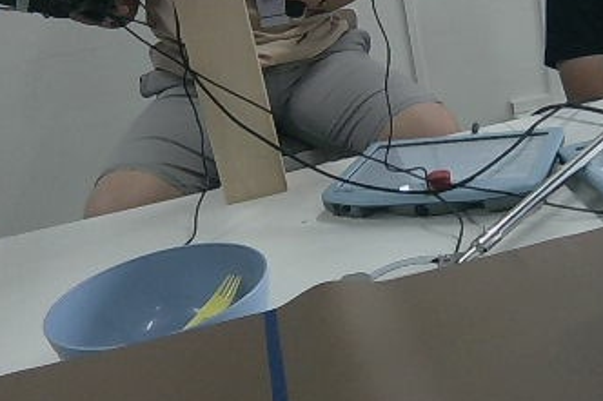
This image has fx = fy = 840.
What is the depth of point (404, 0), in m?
2.51
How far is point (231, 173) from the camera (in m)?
1.22
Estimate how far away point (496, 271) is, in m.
0.65
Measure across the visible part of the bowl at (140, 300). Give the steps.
True span ≈ 19.6 cm
Edge pixels: (43, 323), (265, 267)
Span in pixels = √((265 − 43)² + (323 − 267)²) = 229 px
